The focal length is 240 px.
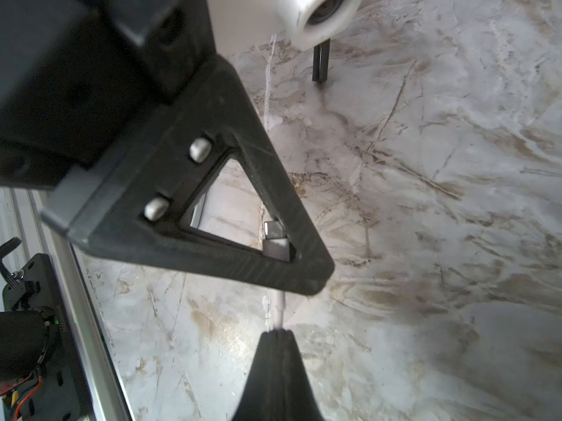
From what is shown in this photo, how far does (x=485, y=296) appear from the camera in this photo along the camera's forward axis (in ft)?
0.550

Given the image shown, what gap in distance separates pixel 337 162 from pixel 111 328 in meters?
0.283

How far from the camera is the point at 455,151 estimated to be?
0.201 m

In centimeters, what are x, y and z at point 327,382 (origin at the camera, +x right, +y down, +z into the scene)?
(3.5, 12.2, 17.9)

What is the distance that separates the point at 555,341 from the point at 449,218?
0.090 metres

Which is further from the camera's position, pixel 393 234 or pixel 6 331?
pixel 6 331

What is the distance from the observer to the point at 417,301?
0.178 m

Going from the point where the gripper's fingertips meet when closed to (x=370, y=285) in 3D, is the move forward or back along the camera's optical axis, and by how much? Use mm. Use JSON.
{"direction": "forward", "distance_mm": 94}

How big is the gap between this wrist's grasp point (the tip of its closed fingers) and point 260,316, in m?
0.119

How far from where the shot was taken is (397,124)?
0.222 m

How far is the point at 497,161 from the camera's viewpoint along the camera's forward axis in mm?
189

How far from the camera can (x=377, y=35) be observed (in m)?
0.257

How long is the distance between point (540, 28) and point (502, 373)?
26.9 cm

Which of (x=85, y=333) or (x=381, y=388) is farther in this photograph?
(x=85, y=333)

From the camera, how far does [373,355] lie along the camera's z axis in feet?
0.578

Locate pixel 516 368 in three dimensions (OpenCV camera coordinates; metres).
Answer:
(0.151, 0.094, 0.153)

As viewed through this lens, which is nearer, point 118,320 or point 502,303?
point 502,303

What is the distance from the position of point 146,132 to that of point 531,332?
0.785 ft

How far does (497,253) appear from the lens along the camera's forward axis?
0.173 metres

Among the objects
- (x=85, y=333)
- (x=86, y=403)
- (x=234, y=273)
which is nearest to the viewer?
(x=234, y=273)

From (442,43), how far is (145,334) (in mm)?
398

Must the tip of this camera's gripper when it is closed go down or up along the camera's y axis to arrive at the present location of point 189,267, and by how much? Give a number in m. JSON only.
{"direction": "up", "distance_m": 0.034}

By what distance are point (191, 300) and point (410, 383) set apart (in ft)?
0.629

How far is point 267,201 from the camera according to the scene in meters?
0.082

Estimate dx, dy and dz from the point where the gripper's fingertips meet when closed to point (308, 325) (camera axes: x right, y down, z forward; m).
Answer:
(0.023, 0.038, 0.099)

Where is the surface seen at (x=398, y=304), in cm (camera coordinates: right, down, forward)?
(8.9, 6.7, 18.1)

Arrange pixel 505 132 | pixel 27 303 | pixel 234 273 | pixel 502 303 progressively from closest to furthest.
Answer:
pixel 234 273 → pixel 502 303 → pixel 505 132 → pixel 27 303
